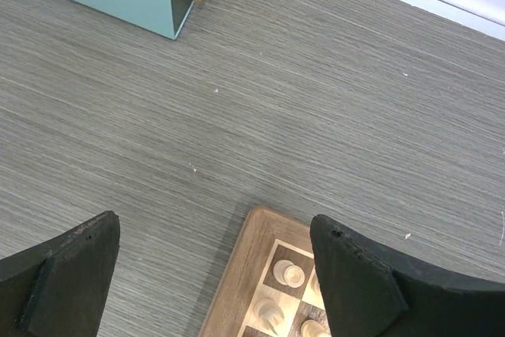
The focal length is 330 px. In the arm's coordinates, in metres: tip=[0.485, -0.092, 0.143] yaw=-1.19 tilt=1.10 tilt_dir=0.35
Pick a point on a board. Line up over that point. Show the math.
Board: at (273, 240)
Spot straight below the gripper: (205, 237)
Offset right in the picture ≈ 0.049 m
Offset up in the picture ≈ -0.004 m
Picture right, in the arm's axes = (cos(yaw), sin(yaw)) = (cos(-1.19), sin(-1.19)) = (0.372, -0.928)
Picture up, in the arm's axes = (-sin(yaw), cos(yaw)) = (0.928, 0.372)
Move = offset right · picture right + offset up · picture up = 0.049 · (0.372, -0.928) + (-0.004) · (0.928, 0.372) = (0.015, -0.047) m
Goal = tip + move = (0.485, -0.092) + (0.015, -0.047) = (0.500, -0.139) m
Length of the move = √(0.015² + (-0.047)²) = 0.049 m
Lined up already (within 0.02 m)? 0.049 ≥ 0.02, so no
